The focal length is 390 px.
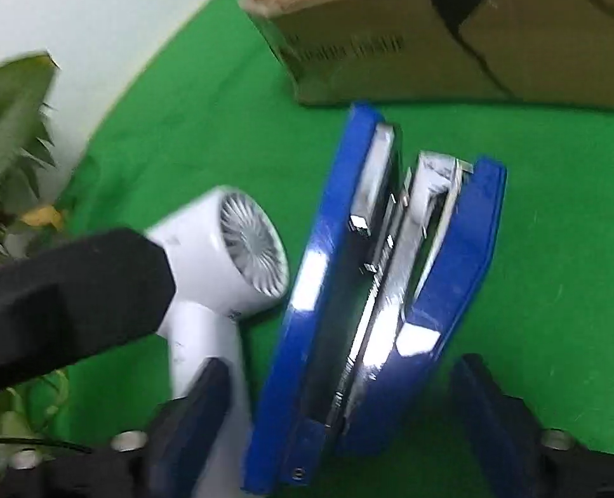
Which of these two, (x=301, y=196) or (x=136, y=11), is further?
(x=136, y=11)

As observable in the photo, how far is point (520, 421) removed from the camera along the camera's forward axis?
0.073 meters

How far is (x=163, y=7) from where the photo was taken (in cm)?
62.9

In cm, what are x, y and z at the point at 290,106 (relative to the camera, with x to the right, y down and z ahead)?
(-1.3, -10.2, 26.8)

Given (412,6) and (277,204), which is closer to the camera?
(412,6)

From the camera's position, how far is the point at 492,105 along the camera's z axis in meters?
0.173

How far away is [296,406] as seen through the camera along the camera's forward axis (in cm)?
10.8

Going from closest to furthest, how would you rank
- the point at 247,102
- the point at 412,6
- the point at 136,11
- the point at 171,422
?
the point at 171,422 < the point at 412,6 < the point at 247,102 < the point at 136,11

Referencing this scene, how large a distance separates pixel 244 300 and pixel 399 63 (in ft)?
0.420

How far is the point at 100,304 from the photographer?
2.20 inches

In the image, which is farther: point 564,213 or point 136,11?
point 136,11

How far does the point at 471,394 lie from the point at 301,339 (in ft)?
0.163

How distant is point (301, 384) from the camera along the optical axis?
0.108 m

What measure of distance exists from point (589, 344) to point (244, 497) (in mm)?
133

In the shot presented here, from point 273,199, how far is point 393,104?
0.088m

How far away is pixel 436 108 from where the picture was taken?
191mm

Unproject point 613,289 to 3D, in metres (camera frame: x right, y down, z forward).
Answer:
(0.109, 0.014, 0.108)

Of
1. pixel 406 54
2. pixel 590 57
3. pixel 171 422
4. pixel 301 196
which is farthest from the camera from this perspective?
pixel 301 196

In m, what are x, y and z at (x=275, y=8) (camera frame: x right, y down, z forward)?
(-0.018, -0.120, 0.169)

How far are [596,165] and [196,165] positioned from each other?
0.897 feet

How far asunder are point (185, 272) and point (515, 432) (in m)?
0.130

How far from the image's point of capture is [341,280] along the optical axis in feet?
0.378

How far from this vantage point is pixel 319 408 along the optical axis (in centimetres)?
11.5
